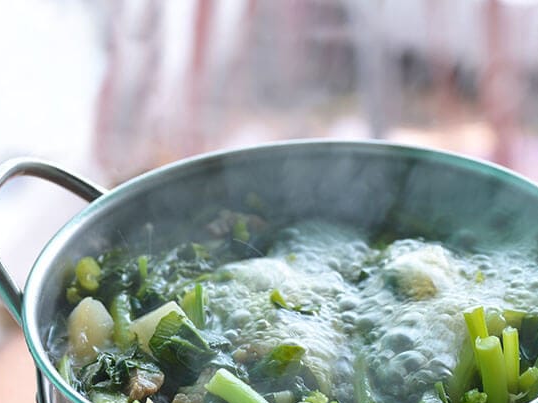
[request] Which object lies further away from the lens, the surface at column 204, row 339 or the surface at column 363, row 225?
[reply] surface at column 363, row 225
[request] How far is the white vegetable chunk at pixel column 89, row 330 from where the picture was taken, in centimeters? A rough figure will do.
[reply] 71
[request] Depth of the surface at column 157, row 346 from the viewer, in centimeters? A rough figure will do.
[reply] 69
